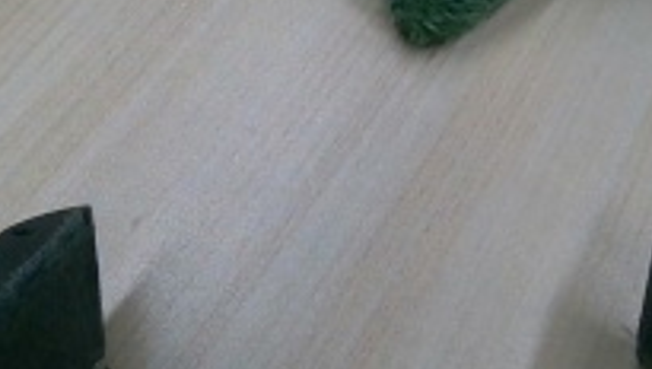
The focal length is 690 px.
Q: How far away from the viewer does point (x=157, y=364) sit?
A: 4.0 inches
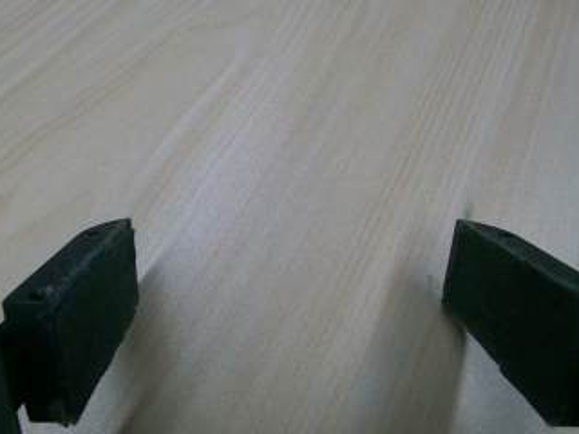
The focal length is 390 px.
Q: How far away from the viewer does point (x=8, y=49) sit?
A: 5.5 inches
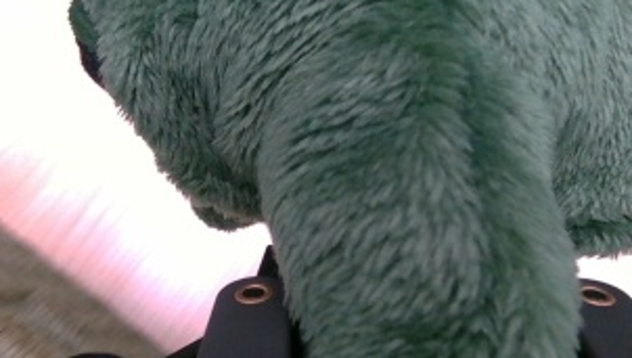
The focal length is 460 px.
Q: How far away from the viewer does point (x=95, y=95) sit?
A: 12.4 inches
